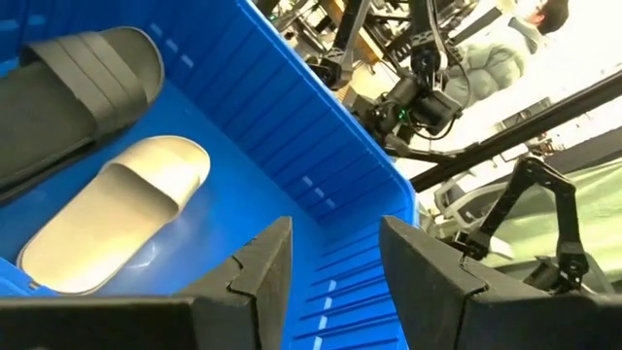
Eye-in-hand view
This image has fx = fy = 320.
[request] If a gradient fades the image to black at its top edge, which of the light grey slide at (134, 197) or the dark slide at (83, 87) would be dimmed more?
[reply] The dark slide
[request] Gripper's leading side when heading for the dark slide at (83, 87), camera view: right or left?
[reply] Left
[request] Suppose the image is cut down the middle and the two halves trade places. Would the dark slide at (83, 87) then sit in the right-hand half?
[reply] Yes
